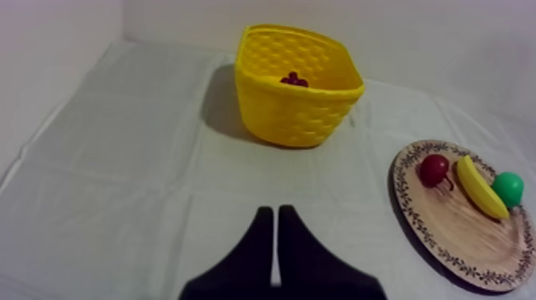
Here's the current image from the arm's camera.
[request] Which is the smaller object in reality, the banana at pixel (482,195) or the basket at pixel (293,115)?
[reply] The banana.
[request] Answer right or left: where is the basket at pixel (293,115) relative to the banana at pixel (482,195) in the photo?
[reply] Left.
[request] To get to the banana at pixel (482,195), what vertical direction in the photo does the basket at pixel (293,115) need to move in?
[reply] Down.
